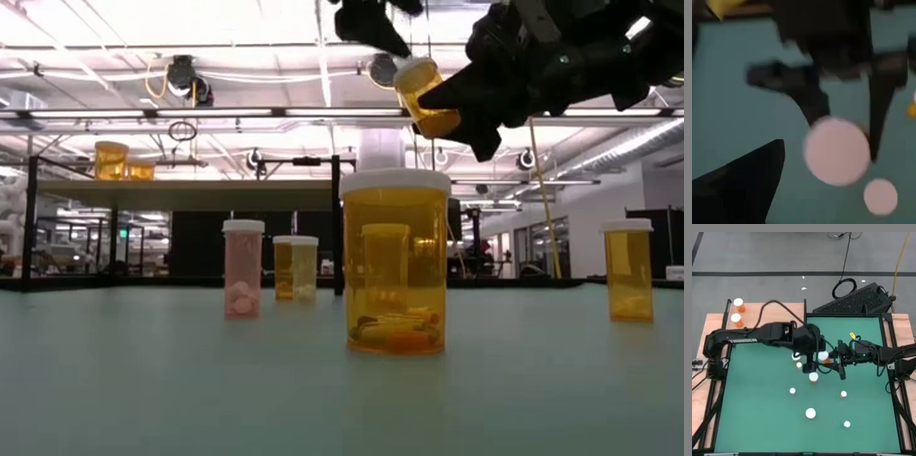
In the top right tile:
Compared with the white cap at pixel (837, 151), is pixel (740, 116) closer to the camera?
No
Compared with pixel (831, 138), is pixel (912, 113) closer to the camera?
No
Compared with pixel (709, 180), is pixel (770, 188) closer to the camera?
No
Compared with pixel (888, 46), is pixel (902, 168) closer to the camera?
Yes
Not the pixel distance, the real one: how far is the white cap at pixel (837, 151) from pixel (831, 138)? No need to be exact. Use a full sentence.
As the crow flies, the white cap at pixel (837, 151) to pixel (831, 138) is 1 cm.
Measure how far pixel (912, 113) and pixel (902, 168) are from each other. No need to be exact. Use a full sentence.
The distance of pixel (912, 113) from pixel (902, 168) is about 10 cm.
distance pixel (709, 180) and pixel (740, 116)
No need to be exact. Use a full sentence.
The actual distance between pixel (709, 180) and pixel (740, 116) is close to 36 cm.
